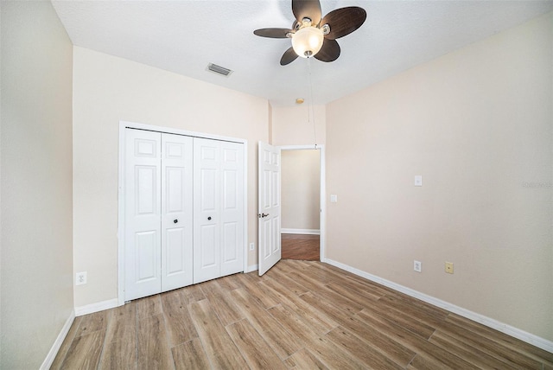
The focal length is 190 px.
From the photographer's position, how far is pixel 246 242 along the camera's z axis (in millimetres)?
3002

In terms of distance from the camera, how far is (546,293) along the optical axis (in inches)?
62.5

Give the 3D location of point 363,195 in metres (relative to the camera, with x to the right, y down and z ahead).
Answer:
(1.30, 0.16, 2.90)

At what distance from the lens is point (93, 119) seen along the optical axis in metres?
2.04

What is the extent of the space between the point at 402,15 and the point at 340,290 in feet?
9.47

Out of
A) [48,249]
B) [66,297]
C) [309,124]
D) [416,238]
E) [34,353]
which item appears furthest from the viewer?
[309,124]

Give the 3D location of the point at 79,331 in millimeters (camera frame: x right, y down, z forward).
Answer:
(-1785, 1324, 1755)

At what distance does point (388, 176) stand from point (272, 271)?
2.17 m

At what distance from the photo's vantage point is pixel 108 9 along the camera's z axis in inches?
62.3

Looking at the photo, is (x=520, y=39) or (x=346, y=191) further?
(x=346, y=191)

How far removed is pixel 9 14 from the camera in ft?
3.63

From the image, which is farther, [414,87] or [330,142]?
[330,142]

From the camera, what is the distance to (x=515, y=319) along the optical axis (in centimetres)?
171

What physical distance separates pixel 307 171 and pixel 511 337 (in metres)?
4.37

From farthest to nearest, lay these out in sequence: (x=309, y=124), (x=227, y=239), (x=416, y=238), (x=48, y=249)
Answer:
(x=309, y=124) > (x=227, y=239) > (x=416, y=238) > (x=48, y=249)

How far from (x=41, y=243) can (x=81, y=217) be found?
2.26ft

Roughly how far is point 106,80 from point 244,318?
2.90 m

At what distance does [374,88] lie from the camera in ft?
9.02

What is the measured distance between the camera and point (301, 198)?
5.56 m

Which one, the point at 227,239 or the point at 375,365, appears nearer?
the point at 375,365

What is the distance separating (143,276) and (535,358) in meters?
3.64

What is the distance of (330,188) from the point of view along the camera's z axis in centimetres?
337

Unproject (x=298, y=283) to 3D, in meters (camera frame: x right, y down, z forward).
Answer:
(0.30, 1.34, 2.65)
